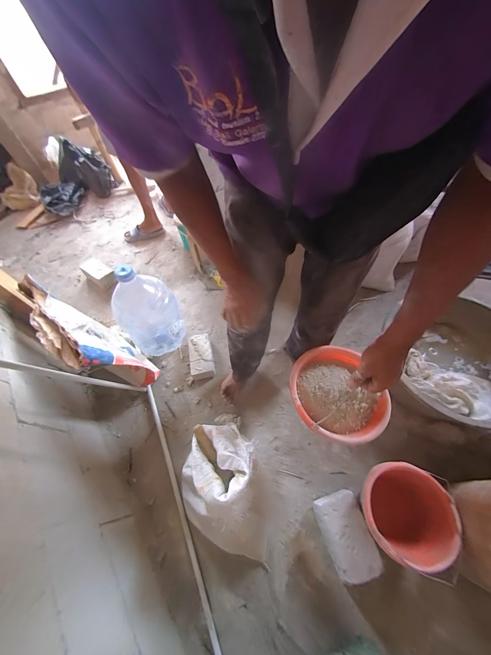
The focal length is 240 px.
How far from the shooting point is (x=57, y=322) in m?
0.75

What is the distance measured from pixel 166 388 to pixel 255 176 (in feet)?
2.91

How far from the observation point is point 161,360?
3.464 feet

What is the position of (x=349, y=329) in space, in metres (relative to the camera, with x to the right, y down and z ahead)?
(0.499, 0.012, 1.169)

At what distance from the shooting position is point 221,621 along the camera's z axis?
25.59 inches

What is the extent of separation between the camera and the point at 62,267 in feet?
4.68

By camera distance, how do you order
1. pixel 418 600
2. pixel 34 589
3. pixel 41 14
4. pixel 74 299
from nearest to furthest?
pixel 41 14
pixel 34 589
pixel 418 600
pixel 74 299

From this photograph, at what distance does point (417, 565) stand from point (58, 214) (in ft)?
7.59

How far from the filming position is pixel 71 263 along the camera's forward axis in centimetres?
143.2

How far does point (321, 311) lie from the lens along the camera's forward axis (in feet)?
1.94

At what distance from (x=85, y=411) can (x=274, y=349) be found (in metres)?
0.79

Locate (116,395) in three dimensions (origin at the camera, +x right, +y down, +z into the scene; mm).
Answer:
(-542, 285, 1025)

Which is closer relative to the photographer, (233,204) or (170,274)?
(233,204)

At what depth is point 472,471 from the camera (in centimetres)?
81.8

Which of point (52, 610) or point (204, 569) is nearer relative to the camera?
point (52, 610)

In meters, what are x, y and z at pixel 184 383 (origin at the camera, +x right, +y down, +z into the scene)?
(-0.255, 0.234, 1.015)

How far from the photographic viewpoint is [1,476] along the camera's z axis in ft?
1.59

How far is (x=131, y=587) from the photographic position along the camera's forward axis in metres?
0.64

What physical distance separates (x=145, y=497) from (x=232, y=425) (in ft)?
1.20

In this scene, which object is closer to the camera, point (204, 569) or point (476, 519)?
point (476, 519)

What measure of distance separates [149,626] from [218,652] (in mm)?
186

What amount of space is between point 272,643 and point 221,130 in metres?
1.06

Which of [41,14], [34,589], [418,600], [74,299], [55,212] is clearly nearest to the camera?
[41,14]
